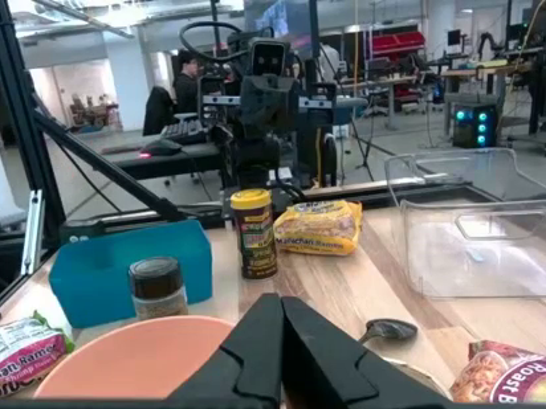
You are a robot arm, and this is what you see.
After turning this image 90 degrees to the left, is the jar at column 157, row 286 in the bottom or top half?
(A) top
(B) bottom
Answer: (B)
Flicking between left and right images of a stereo camera here, which would appear to jump less: the jar or the yellow lid?
(A) the jar
(B) the yellow lid
Answer: (B)
A robot computes the horizontal offset from the jar to the yellow lid in image pixels, with x increasing rightward. Is that offset positive or negative?
(A) negative
(B) positive
Answer: (B)
From the camera's viewpoint, on which side of the yellow lid is the ramen packet at column 510, row 376 located: left or right?
(A) right
(B) left
Answer: (A)
Working up from the photo's lower edge, would the yellow lid be met sooner than the ramen packet at column 510, row 376?
(A) yes
(B) no
Answer: (B)
Suppose a depth-based mist overlay is applied to the picture. Which of the yellow lid or the jar would be hidden less by the mist?
(A) the yellow lid
(B) the jar
Answer: (B)
